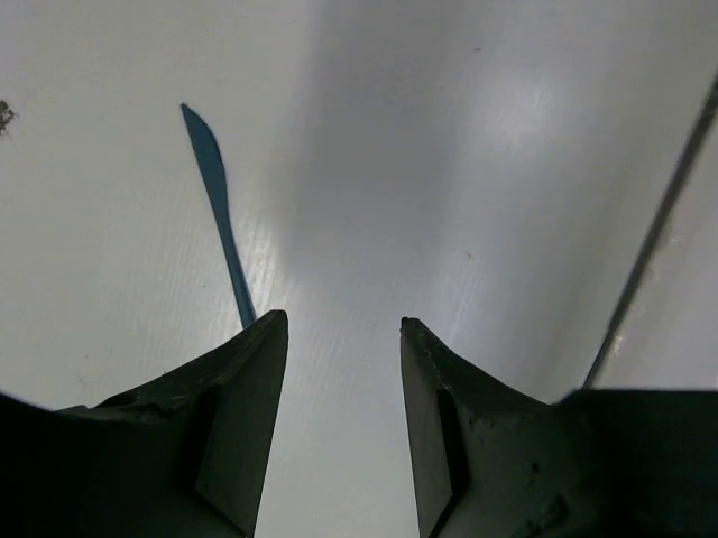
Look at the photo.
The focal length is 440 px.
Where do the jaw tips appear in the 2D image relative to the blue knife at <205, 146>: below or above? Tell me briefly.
The jaw tips appear below the blue knife at <205, 146> in the 2D image.
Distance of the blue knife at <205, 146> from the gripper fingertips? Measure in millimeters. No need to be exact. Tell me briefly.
The gap is 152 mm.
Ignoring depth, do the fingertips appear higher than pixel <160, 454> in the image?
Yes.
